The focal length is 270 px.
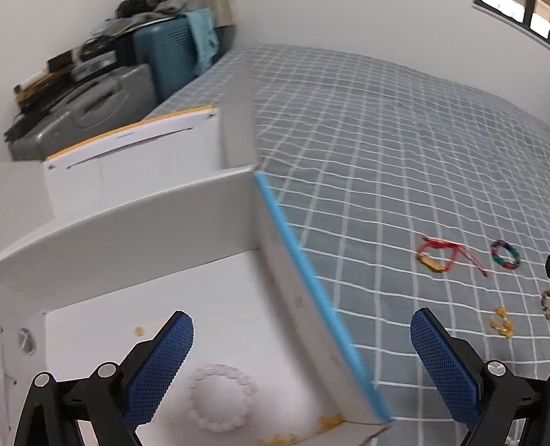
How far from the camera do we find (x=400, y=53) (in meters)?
0.858

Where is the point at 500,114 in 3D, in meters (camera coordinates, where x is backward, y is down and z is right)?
(-0.699, -0.437, 0.835)

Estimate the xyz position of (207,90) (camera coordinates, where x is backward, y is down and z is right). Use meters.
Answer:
(-0.757, -0.415, -0.217)

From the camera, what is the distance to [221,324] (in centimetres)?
26.7

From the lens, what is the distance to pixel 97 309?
269 mm

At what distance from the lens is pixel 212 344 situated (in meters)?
0.252

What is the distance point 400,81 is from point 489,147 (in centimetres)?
39.5

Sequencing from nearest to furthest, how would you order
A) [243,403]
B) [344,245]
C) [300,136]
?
[243,403] → [344,245] → [300,136]

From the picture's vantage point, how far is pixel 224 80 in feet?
2.643

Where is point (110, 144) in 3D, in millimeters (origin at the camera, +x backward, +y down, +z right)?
(-385, -136, -282)

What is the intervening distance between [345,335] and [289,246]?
0.075 m

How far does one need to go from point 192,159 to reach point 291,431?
1.371 feet

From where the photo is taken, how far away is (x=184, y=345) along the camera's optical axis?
101 millimetres

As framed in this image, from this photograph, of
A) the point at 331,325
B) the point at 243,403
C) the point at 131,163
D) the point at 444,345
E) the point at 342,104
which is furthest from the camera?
the point at 342,104

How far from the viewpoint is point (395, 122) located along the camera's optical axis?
0.634m

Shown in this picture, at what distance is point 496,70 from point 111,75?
1419 millimetres

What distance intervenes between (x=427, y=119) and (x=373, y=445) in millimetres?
800

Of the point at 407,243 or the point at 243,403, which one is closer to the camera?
the point at 243,403

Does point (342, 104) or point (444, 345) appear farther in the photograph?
point (342, 104)

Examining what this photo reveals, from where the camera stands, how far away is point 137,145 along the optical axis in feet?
1.328

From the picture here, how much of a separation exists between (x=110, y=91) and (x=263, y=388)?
30.03 inches

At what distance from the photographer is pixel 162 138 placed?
417 millimetres
